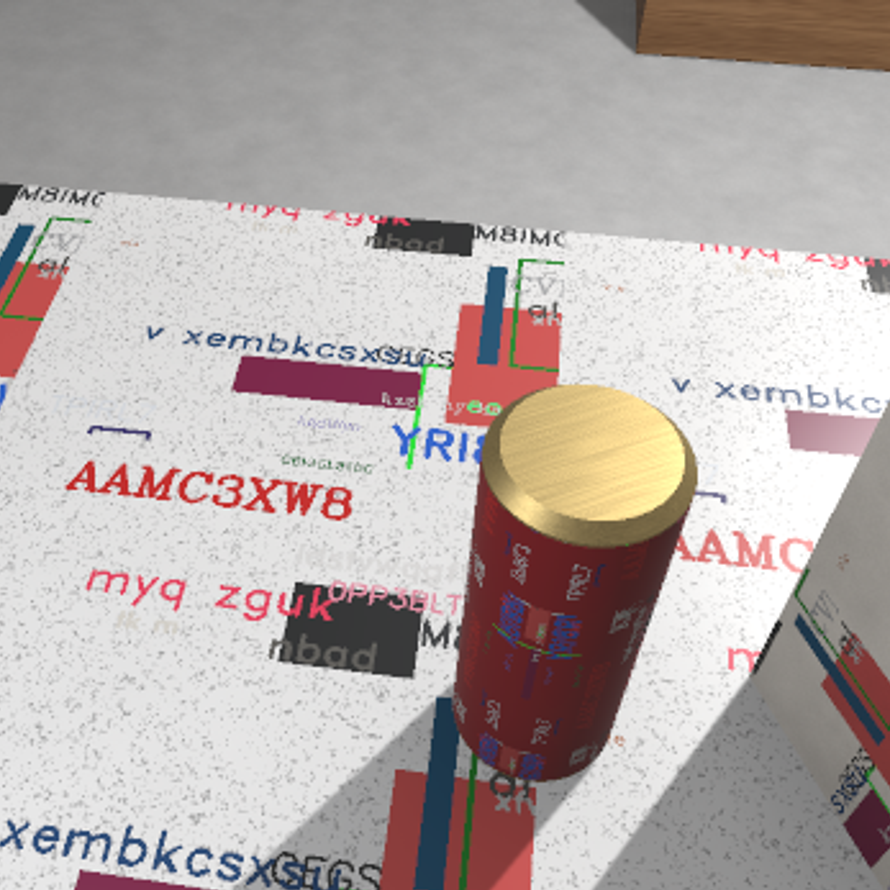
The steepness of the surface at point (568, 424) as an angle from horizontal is 0 deg.
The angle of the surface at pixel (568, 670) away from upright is 0 deg.
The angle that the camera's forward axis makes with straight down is 42 deg.
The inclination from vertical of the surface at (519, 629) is 0 deg.
